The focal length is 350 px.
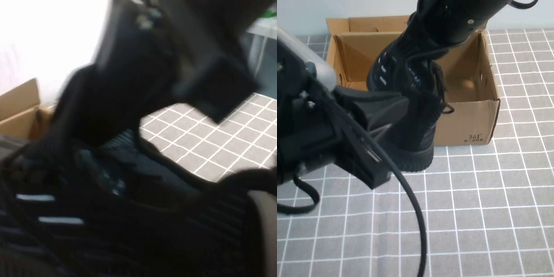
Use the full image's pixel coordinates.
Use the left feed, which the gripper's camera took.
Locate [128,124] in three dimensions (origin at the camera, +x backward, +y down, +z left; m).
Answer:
(-0.186, -0.007, 0.005)

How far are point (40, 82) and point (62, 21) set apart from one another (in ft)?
0.429

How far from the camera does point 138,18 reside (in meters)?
0.152

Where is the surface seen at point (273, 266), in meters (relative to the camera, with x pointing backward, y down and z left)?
(-0.070, 0.026, -0.027)

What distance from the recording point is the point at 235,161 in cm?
61.7

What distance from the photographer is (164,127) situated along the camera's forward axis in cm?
69.8

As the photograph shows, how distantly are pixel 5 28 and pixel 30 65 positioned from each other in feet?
0.302

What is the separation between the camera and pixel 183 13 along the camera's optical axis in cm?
13.3

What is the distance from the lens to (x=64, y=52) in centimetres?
75.0

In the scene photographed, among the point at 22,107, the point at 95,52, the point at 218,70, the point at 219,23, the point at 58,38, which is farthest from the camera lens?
the point at 95,52

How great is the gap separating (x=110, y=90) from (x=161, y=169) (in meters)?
0.057

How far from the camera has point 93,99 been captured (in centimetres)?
17.5

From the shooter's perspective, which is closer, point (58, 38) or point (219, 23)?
point (219, 23)

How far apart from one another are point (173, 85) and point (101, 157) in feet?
0.186

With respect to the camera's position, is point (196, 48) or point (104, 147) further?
point (104, 147)

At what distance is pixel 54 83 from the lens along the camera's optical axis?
0.767 m

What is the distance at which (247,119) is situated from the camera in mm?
722
